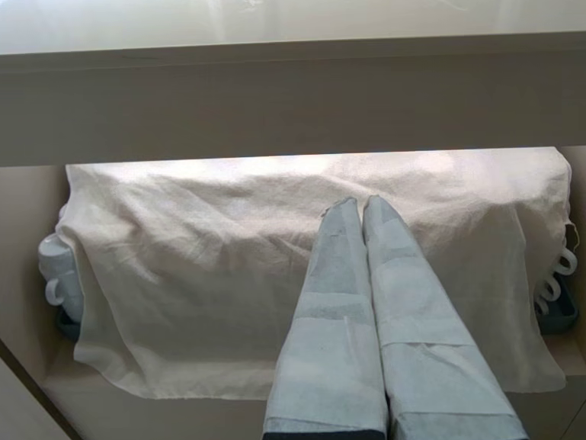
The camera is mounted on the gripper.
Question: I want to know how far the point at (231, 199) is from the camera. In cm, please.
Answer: Maybe 72.6 centimeters.

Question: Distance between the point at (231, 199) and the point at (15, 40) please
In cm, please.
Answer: Straight line: 35.8 centimeters.

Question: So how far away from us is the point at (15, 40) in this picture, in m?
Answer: Close to 0.414 meters.

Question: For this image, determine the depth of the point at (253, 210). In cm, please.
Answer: 71.5 centimeters from the camera.

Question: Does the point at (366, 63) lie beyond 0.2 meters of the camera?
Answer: Yep

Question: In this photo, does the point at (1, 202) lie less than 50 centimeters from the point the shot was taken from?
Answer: Nope

